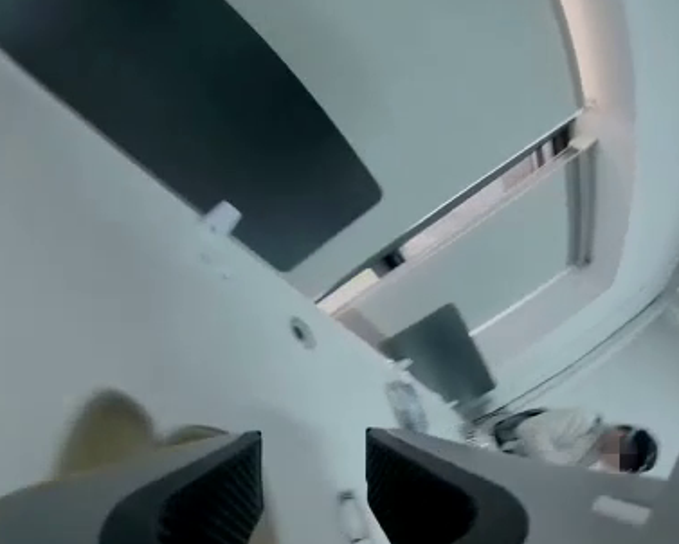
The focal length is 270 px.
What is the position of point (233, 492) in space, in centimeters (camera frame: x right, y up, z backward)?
(-3.8, -7.9, -7.4)

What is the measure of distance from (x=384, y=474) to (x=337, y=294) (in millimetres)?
912

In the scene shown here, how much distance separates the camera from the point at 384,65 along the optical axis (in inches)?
19.09

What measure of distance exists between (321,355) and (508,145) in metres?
0.723

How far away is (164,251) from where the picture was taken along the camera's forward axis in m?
0.302

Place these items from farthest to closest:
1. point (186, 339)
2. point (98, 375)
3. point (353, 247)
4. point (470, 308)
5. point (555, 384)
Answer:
point (555, 384)
point (470, 308)
point (353, 247)
point (186, 339)
point (98, 375)

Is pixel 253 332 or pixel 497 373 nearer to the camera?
pixel 253 332

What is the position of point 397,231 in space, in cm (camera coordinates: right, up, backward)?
(16.0, 11.4, -75.3)

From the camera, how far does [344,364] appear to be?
53.3 centimetres

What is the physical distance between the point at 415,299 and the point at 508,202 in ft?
1.579

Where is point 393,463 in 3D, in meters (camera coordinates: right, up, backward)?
(0.021, -0.071, -0.085)

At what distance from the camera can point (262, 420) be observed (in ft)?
0.874

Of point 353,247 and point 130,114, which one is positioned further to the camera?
point 353,247

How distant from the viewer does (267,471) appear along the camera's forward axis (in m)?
0.225

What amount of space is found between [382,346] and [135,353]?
0.626 m

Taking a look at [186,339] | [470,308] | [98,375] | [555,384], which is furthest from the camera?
[555,384]

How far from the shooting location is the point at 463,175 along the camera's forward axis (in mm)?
688

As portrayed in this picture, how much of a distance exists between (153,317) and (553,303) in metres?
1.553

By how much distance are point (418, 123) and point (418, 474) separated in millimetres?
660

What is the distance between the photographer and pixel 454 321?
708 mm

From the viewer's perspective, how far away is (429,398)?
891 mm

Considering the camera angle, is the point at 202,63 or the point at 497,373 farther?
the point at 497,373

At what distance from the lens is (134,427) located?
0.152m
